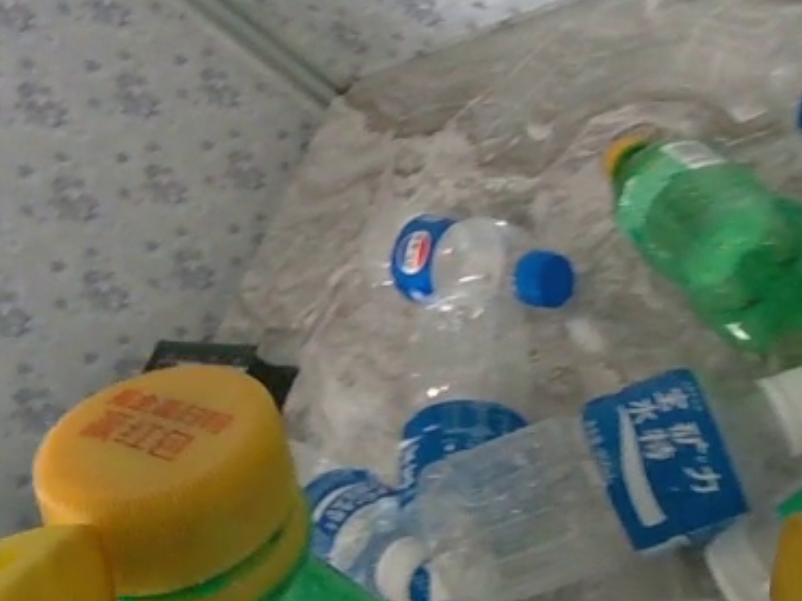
If the picture were flipped upside down, would the yellow cap at (174, 461) be below the green bottle at (755, 260)? Answer: no
From which side of the photo should a sideways-moving cover start so that the green bottle at (755, 260) stays visible longer than the yellow cap at (174, 461), right or left? Answer: left
Suppose the green bottle at (755, 260) and the yellow cap at (174, 461) were aligned directly in front of the lens, one behind the other. Which would hide the other, the green bottle at (755, 260) or the yellow cap at (174, 461)? Answer: the yellow cap
Does dragging the yellow cap at (174, 461) leftward take it away from the middle of the image? Answer: yes
If depth keying removed only the more distant of the green bottle at (755, 260) and the yellow cap at (174, 461), would the yellow cap at (174, 461) disappear from the picture? Answer: no
